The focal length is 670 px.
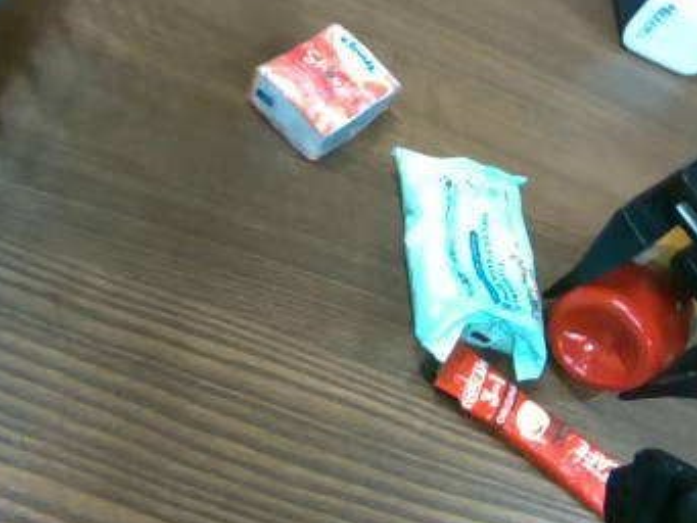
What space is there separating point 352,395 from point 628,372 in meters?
0.140

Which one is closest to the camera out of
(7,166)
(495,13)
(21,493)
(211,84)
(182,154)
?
(21,493)

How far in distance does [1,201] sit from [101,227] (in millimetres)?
43

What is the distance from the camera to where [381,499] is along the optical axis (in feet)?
0.951

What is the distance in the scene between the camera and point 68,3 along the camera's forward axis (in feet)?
1.129

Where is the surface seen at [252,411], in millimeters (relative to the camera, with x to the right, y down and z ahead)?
(-41, 64, 283)

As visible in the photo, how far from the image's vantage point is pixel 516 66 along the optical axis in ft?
1.590

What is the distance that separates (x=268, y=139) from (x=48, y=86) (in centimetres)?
11.4

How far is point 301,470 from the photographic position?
11.05 inches

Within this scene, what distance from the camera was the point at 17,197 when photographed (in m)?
0.283

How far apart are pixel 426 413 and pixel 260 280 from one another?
0.101m

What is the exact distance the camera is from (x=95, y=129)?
315 millimetres

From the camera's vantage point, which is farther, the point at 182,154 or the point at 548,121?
the point at 548,121

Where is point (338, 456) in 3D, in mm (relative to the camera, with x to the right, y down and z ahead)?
(-5, 85, 290)

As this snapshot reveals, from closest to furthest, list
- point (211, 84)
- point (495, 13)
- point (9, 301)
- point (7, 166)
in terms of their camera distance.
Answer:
point (9, 301) < point (7, 166) < point (211, 84) < point (495, 13)

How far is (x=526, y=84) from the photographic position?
47.8cm

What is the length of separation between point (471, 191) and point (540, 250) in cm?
7.7

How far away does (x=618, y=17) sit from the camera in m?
0.580

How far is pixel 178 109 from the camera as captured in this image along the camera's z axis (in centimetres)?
34.1

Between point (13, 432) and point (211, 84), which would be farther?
point (211, 84)

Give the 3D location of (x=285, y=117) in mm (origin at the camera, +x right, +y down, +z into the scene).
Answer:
(-34, -77, 350)

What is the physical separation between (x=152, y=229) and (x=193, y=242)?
20 millimetres
